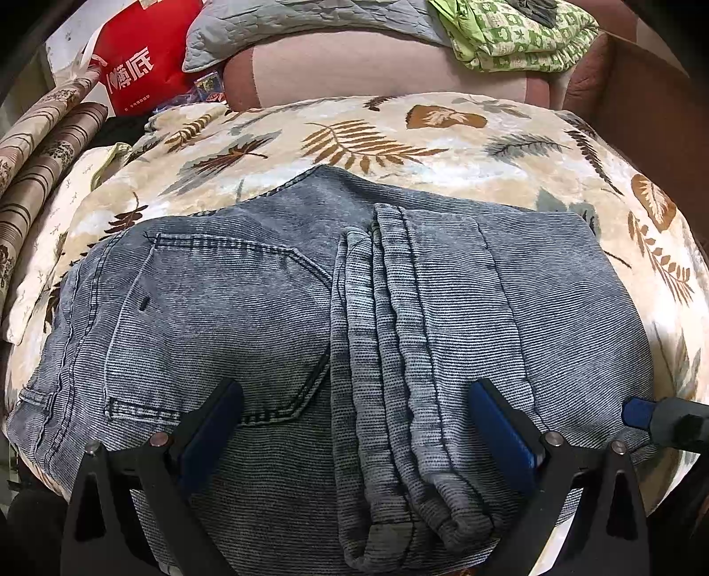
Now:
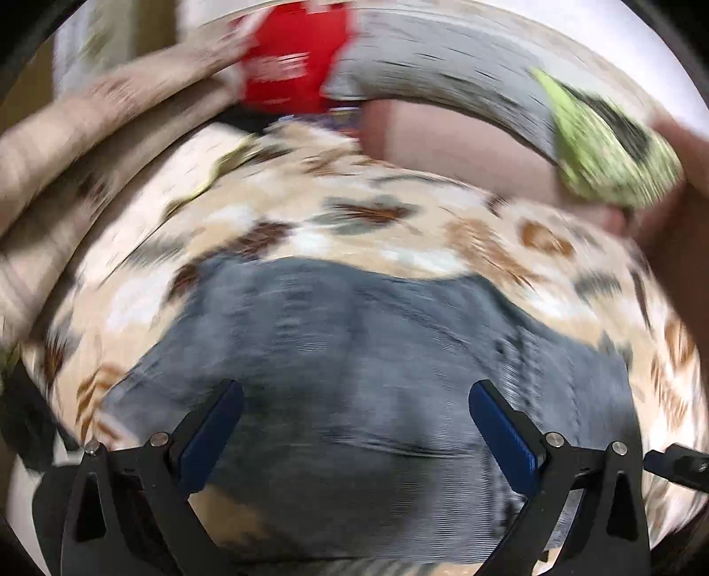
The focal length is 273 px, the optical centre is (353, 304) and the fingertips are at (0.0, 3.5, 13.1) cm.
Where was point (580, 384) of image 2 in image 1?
[508, 260]
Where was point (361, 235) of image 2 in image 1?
[204, 183]
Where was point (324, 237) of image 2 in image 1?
[168, 202]
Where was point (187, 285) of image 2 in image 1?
[54, 308]
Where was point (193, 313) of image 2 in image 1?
[52, 330]
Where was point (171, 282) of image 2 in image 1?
[46, 311]
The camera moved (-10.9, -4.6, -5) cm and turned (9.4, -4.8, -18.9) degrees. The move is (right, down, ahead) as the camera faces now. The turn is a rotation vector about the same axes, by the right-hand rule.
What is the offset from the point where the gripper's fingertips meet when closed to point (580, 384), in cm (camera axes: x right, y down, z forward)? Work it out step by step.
Match in image 1: (508, 260)
Lens distortion: too large to triangulate
Depth by eye ≈ 18.8 cm
Right of the camera ≈ 22.1 cm
Down from the camera ≈ 7.8 cm
Offset = (right, down, depth) - fingertips = (22.1, 7.8, 18.8) - (0.0, 3.5, 13.1) = (22.1, 4.3, 5.7) cm
Would the fingertips close on that exact spot? no
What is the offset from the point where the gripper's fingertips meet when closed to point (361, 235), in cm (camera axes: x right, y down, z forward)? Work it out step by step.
Match in image 1: (204, 183)
Lens distortion: too large to triangulate
Depth by eye ≈ 33.0 cm
Right of the camera ≈ 1.0 cm
Down from the camera ≈ -8.5 cm
Offset = (right, down, depth) - fingertips = (1.0, -8.5, 33.0) - (0.0, 3.5, 13.1) = (1.0, -12.0, 19.9) cm
Would the fingertips close on that exact spot? no
